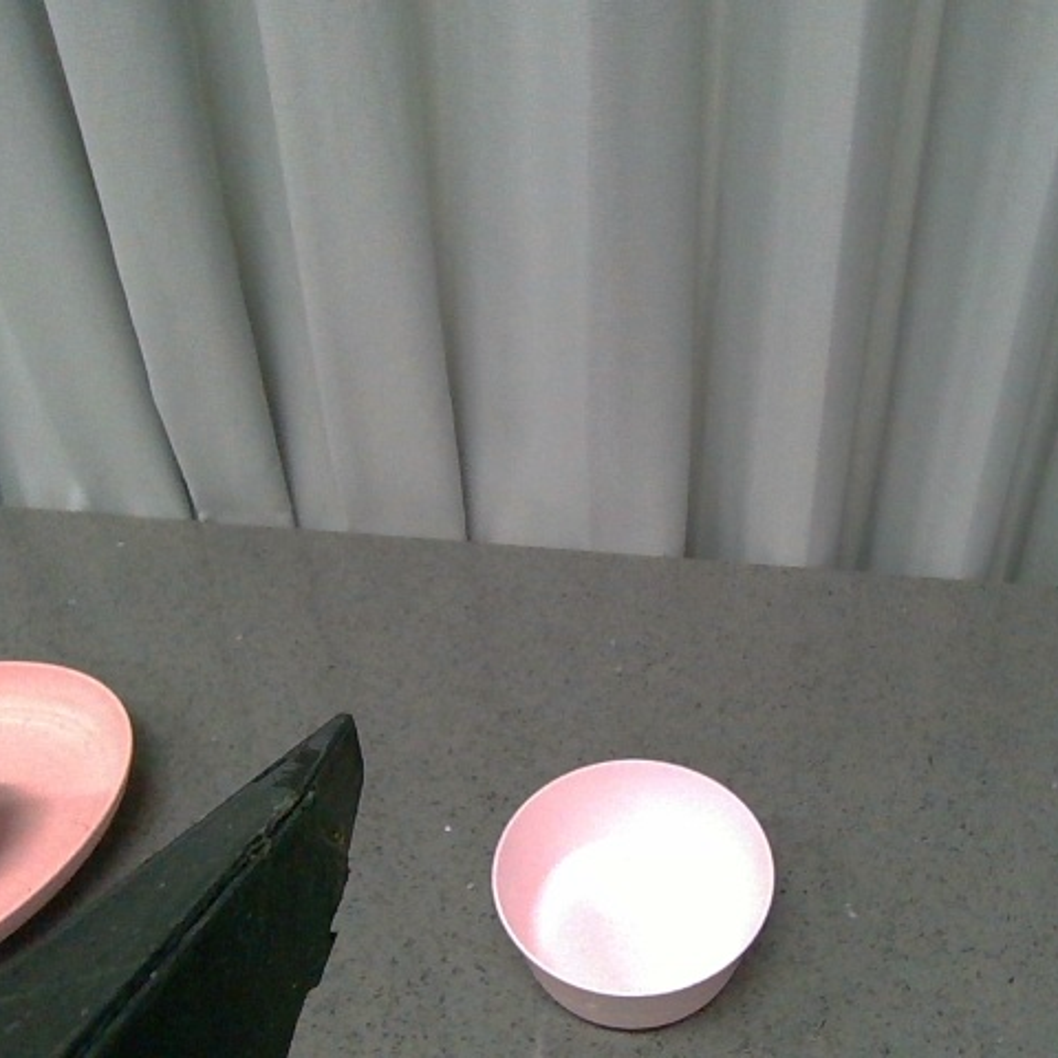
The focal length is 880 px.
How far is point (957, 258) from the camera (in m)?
0.581
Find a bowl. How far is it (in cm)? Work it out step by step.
Position in the image: (631, 889)
Endpoints: (554, 998), (703, 774)
Apparent size = √((703 − 554)² + (998 − 774)²) = 269 px
Real size ≈ 12.0 cm
Distance from the camera = focal length × real size ÷ apparent size = 880 × 12.0 ÷ 269 = 39.3 cm
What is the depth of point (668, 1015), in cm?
35.8
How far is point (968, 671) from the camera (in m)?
0.568
